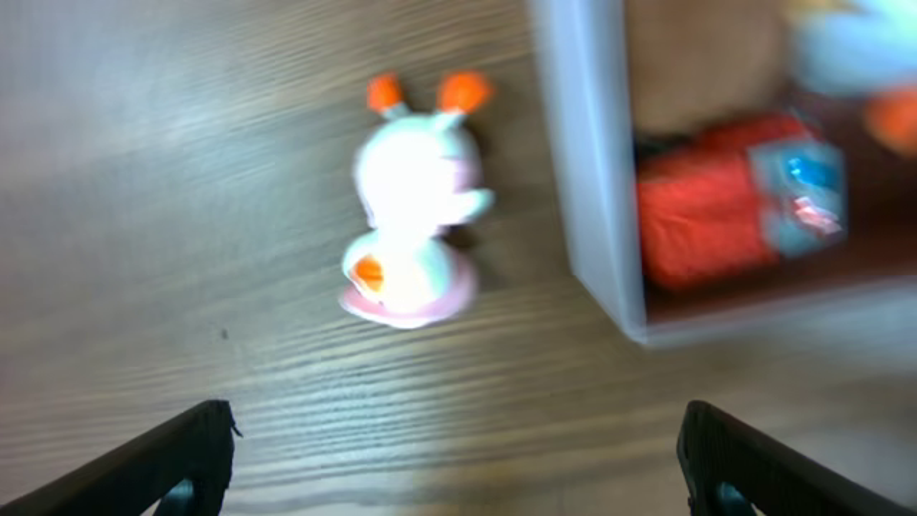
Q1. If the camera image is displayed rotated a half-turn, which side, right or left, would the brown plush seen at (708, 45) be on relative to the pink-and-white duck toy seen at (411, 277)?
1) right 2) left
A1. 2) left

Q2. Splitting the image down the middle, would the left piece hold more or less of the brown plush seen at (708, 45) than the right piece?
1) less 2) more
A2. 1) less

